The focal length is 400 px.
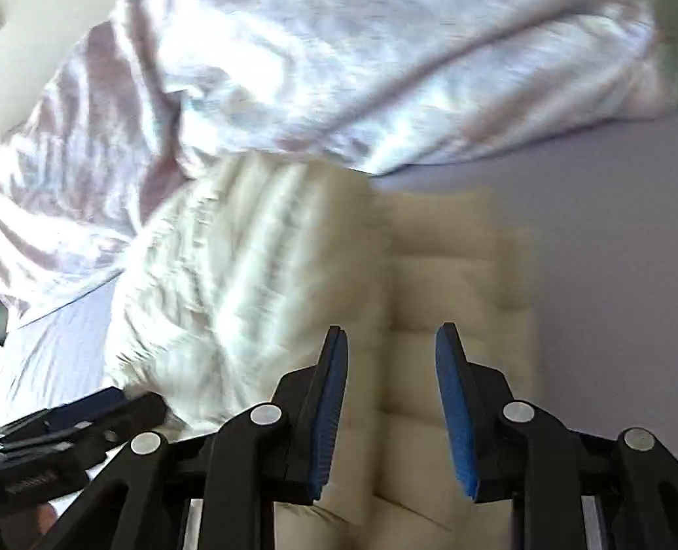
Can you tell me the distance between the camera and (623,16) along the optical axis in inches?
11.41

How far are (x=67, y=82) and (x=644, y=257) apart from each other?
27.09 inches

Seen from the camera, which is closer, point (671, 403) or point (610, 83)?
point (671, 403)

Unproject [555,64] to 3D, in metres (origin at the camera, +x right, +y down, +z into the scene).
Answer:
(0.213, -0.209, 0.319)

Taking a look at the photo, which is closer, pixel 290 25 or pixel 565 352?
pixel 565 352

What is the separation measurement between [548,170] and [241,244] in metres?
0.31

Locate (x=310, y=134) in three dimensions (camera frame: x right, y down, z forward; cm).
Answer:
(-3.3, -14.9, 41.4)

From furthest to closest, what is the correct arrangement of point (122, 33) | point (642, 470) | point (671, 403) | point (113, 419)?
point (122, 33) > point (671, 403) > point (113, 419) > point (642, 470)

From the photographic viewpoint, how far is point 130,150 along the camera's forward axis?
0.46 m

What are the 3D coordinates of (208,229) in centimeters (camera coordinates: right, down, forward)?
(-8.1, -2.6, 23.9)

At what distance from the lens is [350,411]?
17.3 centimetres

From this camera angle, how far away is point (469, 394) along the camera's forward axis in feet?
0.28

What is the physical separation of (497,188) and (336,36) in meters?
0.22

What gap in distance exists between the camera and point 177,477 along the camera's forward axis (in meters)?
0.07

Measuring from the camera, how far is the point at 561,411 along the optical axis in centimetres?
23.4

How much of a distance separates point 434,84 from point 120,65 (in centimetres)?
39.1

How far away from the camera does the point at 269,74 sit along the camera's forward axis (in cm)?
37.9

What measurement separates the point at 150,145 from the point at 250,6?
8.49 inches

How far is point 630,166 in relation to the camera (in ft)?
1.04

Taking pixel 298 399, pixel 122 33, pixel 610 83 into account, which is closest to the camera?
pixel 298 399

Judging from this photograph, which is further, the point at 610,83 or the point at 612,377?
the point at 610,83

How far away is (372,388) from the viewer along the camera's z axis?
17.9 centimetres

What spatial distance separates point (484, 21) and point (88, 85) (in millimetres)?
485
